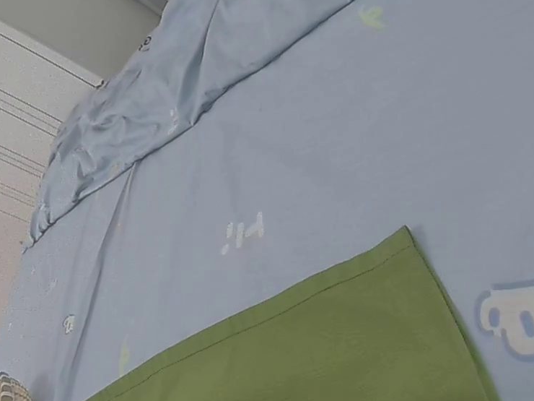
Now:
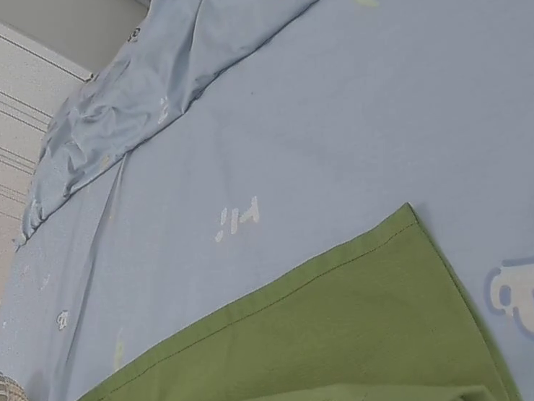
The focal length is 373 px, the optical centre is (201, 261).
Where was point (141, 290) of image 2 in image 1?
[147, 299]
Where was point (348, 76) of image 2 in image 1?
[352, 97]
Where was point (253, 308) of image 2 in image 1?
[255, 321]
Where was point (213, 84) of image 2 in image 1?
[222, 99]
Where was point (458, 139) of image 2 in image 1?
[456, 164]
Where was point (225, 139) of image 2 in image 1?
[232, 154]
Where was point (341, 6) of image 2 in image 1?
[348, 26]
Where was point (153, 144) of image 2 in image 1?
[162, 154]
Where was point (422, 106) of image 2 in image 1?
[423, 130]
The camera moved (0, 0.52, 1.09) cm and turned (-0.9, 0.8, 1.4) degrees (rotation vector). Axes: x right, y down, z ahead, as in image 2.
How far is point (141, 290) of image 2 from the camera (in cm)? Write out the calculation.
Match in image 1: (147, 299)
Lens distortion: small
Corrected for the turn = (147, 299) rotated by (0.9, -0.8, -1.4) degrees = (143, 295)
Disparity in y = 295 − 290 = 5 px, too small to triangulate
Estimated depth ≈ 40.7 cm
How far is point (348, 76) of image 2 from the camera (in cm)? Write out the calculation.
Match in image 1: (352, 97)
Lens distortion: too large to triangulate
Estimated depth ≈ 26.3 cm
